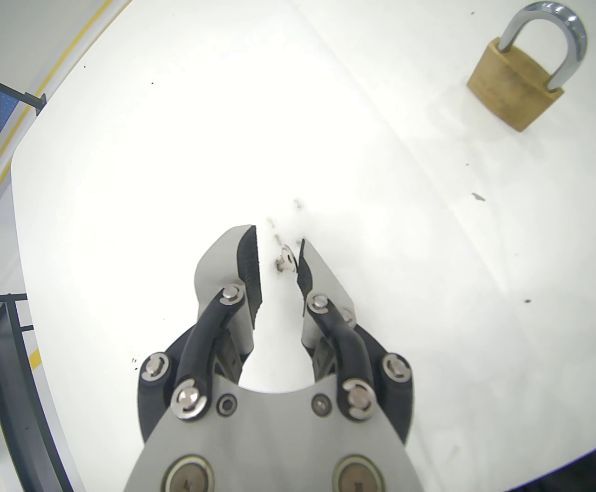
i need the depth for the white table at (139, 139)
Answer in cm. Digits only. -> 22.4
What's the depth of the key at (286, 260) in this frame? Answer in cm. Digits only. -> 16.1
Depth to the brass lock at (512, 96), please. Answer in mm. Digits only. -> 112
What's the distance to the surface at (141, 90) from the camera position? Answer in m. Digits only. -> 0.231
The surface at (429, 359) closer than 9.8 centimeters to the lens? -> No
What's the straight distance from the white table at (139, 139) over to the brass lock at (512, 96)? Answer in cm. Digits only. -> 30.2
